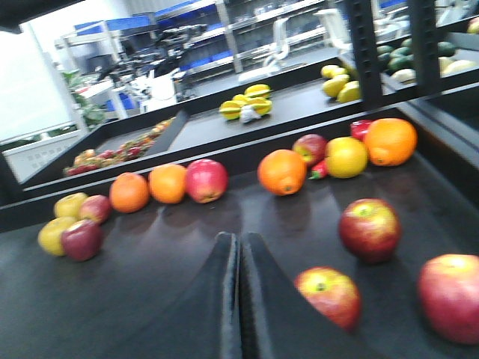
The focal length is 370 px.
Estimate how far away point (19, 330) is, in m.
0.60
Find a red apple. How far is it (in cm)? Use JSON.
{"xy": [447, 284], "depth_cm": 34.5}
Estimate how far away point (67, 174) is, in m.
1.36
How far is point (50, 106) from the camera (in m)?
1.64
